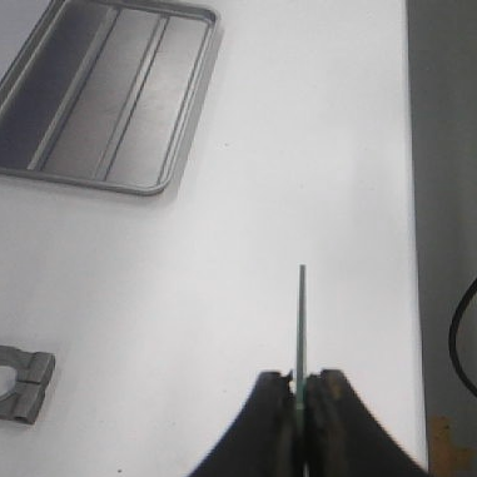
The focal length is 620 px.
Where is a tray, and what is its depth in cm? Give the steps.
Pixel: (92, 107)
Opposite edges: (5, 75), (198, 105)
Apparent span = √((198 - 5)² + (105 - 75)²) = 195 px
Real span ≈ 14.6 cm
Distance = focal length × real span / apparent span = 620 × 14.6 / 195 = 46.4 cm
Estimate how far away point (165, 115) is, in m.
0.483
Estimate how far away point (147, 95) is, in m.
0.493
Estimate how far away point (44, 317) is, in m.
0.368
